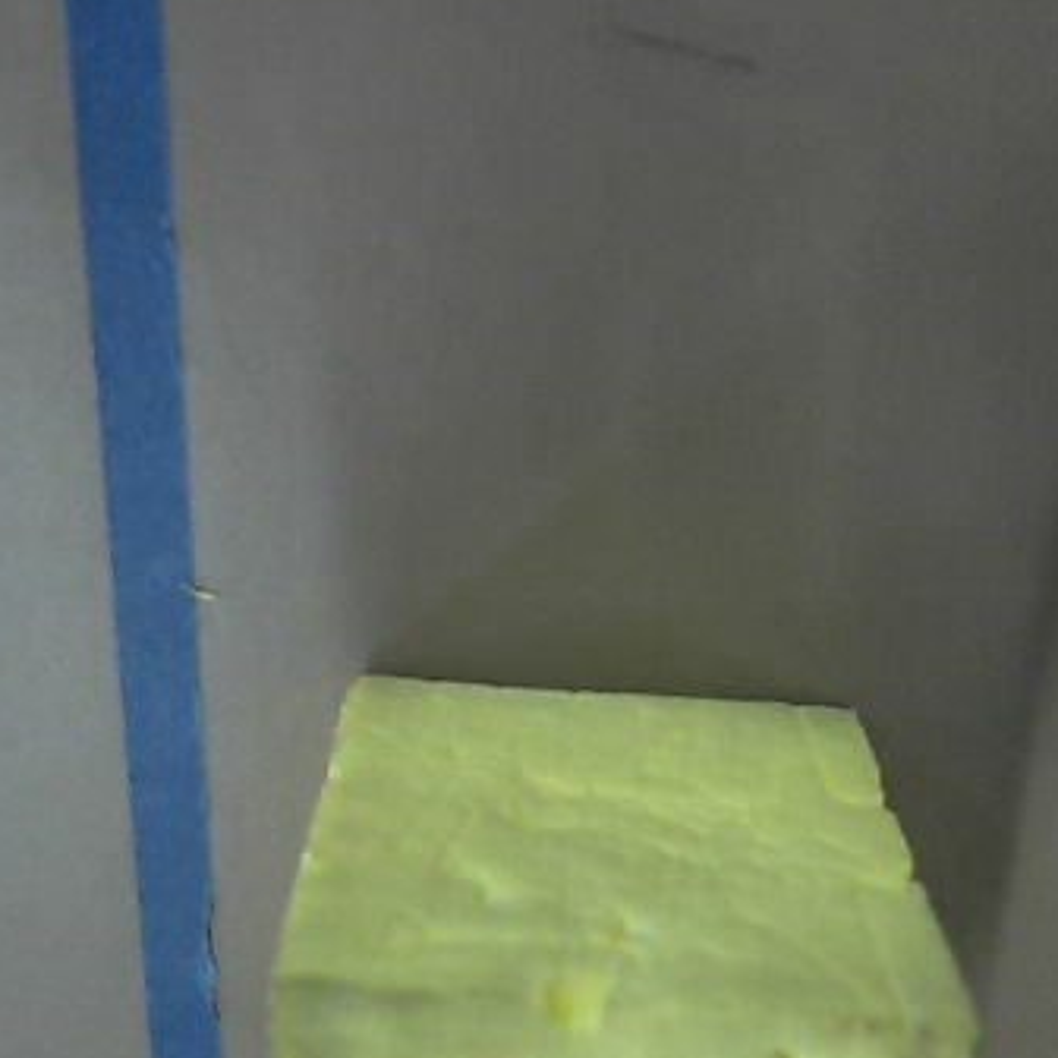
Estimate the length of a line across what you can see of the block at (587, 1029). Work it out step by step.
True size ≈ 6.1 cm
Endpoints: (272, 1029), (977, 1029)
Size in pixels = 977 - 272 = 705 px
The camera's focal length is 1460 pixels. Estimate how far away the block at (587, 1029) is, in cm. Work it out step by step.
Distance from the camera = focal length * true size / size in pixels = 1460 * 6.1 / 705 = 12.6 cm
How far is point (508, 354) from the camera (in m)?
0.161
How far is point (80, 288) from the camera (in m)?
0.160
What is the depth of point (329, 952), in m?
0.129
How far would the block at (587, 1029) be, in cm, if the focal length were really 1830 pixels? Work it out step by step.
Distance from the camera = focal length * true size / size in pixels = 1830 * 6.1 / 705 = 15.8 cm
